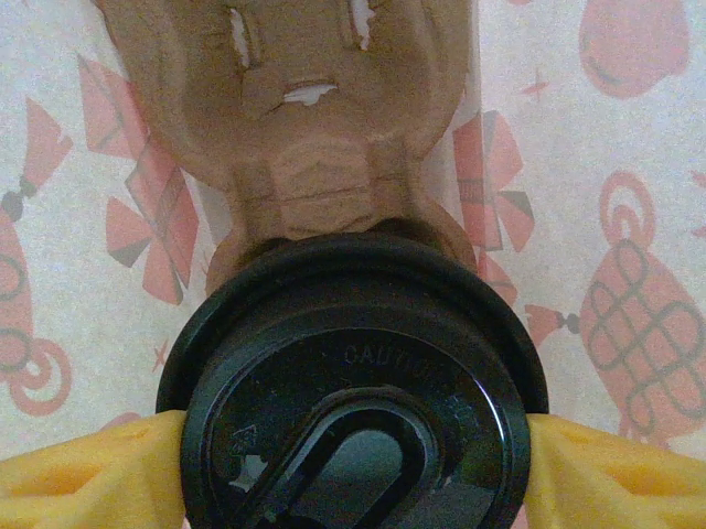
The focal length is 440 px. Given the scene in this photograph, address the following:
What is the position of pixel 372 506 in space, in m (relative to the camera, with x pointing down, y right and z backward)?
(0.045, 0.004, -0.081)

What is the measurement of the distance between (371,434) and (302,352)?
0.02m

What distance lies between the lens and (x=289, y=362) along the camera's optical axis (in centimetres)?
7.9

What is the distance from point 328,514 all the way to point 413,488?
0.02m

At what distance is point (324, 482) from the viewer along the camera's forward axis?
79 mm

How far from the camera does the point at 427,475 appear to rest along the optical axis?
79 millimetres

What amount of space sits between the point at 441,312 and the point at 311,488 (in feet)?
0.13

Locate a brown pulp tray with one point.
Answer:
(332, 132)

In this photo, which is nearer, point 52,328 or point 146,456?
point 146,456

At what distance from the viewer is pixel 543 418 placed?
0.283 feet

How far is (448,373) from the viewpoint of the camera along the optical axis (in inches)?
3.14

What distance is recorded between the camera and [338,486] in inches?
3.12

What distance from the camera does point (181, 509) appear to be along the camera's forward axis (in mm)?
86

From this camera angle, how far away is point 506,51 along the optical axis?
0.418 ft

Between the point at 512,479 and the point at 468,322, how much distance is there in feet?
0.10

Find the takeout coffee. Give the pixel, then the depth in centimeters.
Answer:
[353, 365], 7.9 centimeters

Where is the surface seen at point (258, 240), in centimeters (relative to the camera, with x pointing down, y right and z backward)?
(-0.8, -2.6, -12.0)

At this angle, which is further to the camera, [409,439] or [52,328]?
[52,328]
